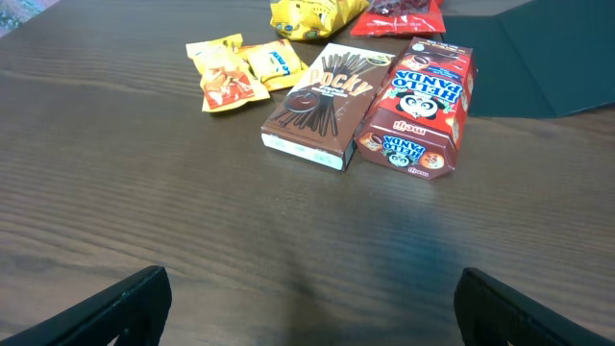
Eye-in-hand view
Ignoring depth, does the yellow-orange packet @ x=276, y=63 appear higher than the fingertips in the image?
yes
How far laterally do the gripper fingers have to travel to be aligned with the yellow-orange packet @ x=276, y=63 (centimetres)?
left 3.5 cm
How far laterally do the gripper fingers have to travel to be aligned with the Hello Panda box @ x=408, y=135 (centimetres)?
right 7.5 cm
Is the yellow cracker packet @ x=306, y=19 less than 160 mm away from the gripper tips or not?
no
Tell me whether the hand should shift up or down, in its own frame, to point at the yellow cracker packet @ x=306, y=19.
up
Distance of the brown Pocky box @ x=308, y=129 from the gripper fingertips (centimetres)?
18.1 cm
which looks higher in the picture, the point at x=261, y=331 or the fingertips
the fingertips
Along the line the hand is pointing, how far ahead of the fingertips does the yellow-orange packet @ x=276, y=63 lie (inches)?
10.7 in
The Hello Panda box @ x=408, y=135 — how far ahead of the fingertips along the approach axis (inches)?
6.0 in
